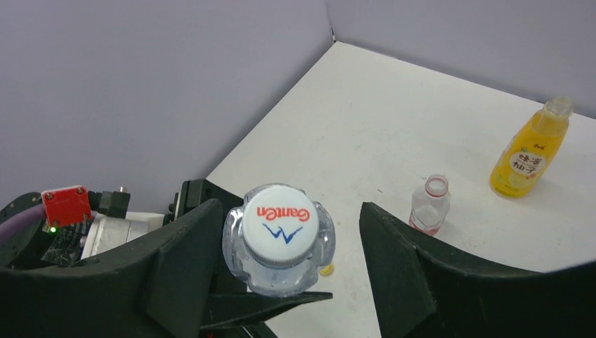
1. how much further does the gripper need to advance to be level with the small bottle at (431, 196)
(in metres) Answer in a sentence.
Only counting the approach direction, the small bottle at (431, 196) is forward of the fingertip plane by 0.175 m.
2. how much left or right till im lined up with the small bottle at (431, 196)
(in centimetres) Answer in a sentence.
Laterally, the small bottle at (431, 196) lies away from the gripper tips by 20.4 cm to the right.
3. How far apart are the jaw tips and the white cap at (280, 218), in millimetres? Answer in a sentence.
Distance from the claw tips to the white cap at (280, 218) is estimated at 8 mm.
